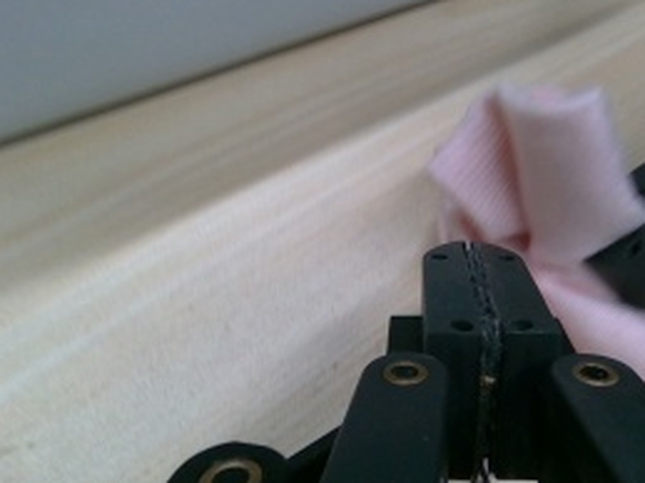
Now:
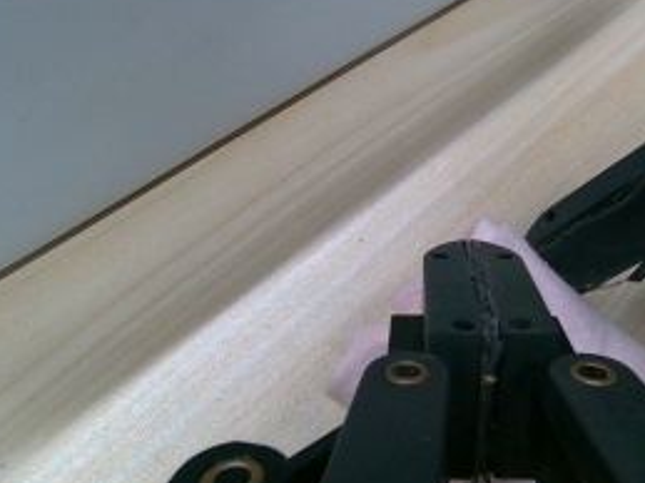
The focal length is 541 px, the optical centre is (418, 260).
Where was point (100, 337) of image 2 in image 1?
[162, 181]
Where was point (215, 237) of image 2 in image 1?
[265, 123]
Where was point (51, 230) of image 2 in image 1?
[128, 89]
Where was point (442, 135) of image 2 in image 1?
[460, 80]
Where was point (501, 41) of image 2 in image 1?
[513, 21]
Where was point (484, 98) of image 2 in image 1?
[496, 59]
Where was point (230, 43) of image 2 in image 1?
out of view
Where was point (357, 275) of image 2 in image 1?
[384, 168]
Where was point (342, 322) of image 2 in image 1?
[370, 200]
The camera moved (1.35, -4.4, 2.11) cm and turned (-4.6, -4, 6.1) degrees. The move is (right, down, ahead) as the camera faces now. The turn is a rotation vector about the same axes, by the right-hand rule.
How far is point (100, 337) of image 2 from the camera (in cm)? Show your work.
In image 1: (162, 181)
Lens distortion: small
With the camera's turn undone = (162, 181) rotated by (4.6, 4, -6.1) degrees = (195, 165)
Disparity in y = 165 - 337 = -172 px
Pixels from centre = 165 - 260 = -95 px
Depth = (focal length · move down - pixels from centre · move ahead) / disparity = (541 · (-4.4) - (-95) · 2.11) / (-172) = (-2380.4 - (-200.45)) / (-172) = -2179.95 / (-172) = 12.7 cm
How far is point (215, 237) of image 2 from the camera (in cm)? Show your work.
In image 1: (265, 123)
Lens distortion: small
With the camera's turn undone = (265, 123) rotated by (4.6, 4, -6.1) degrees = (286, 94)
Disparity in y = 94 - 237 = -143 px
Pixels from centre = 94 - 260 = -166 px
Depth = (focal length · move down - pixels from centre · move ahead) / disparity = (541 · (-4.4) - (-166) · 2.11) / (-143) = (-2380.4 - (-350.26)) / (-143) = -2030.14 / (-143) = 14.2 cm
